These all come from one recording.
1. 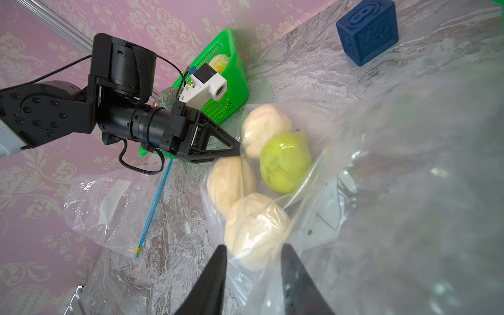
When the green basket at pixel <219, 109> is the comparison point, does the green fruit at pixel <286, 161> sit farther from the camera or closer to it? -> Closer.
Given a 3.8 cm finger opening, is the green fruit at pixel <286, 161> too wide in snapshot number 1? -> Yes.
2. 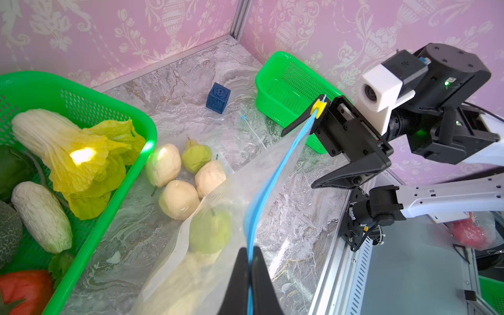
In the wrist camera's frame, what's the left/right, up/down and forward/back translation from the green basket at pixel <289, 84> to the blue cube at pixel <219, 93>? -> Left 25.1 cm / down 9.9 cm / back 20.1 cm.
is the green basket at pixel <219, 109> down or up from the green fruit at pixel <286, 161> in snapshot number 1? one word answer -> Up.
